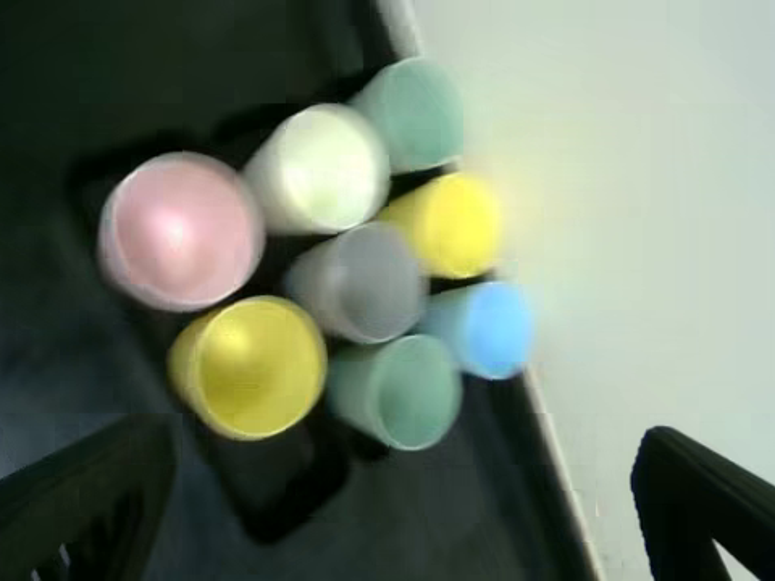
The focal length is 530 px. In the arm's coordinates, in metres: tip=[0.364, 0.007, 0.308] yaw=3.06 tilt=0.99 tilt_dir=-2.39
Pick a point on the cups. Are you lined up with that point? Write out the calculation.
Cups: pixel (357, 284)
Going straight down, the gripper lands at: (48, 415)
Offset right in the image ~ 0.165 m
Offset up in the image ~ 0.095 m
Image right, in the arm's axes = (cos(yaw), sin(yaw)) = (cos(3.06), sin(3.06)) = (-0.997, 0.082)
Image up, in the arm's axes = (-sin(yaw), cos(yaw)) = (-0.082, -0.997)
Move = offset right * image right + offset up * image up = 0.165 * (-0.997, 0.082) + 0.095 * (-0.082, -0.997) = (-0.172, -0.081) m
New position = tip + move = (0.364, 0.007) + (-0.172, -0.081) = (0.192, -0.074) m
Distance to move = sqrt((-0.172)**2 + (-0.081)**2) = 0.190 m
Lined up (within 0.02 m)? 0.190 >= 0.02, so no
